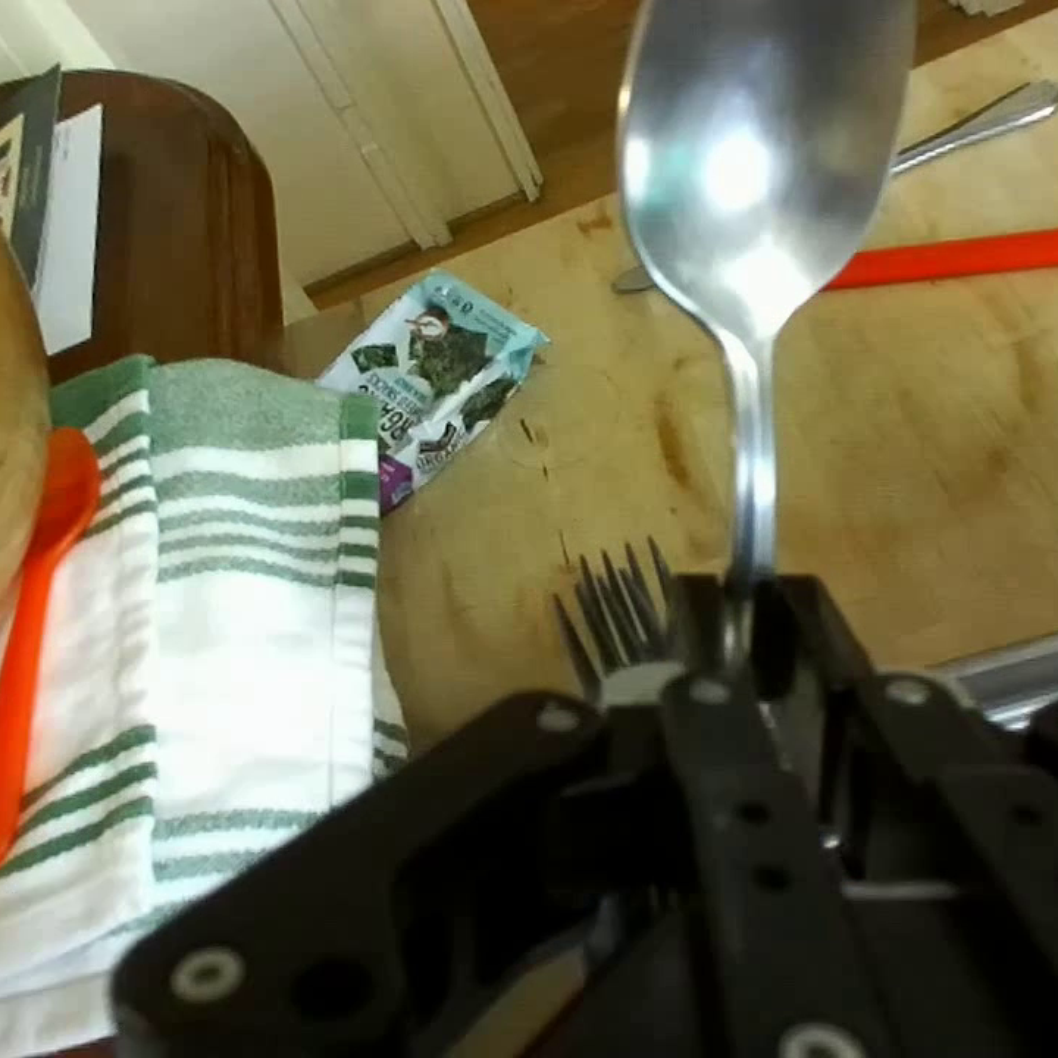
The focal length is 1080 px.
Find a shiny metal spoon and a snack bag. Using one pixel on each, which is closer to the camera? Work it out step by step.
Shiny metal spoon: at (764, 177), depth ≈ 15.7 cm
Snack bag: at (441, 375), depth ≈ 55.7 cm
Compare the depths: 15.7 < 55.7
Closer: shiny metal spoon
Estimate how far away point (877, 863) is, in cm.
12.2
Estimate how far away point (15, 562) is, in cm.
33.2
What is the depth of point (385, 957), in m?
0.09
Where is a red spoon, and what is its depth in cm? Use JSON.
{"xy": [13, 720], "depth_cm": 34.6}
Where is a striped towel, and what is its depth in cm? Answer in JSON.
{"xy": [256, 631], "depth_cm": 35.7}
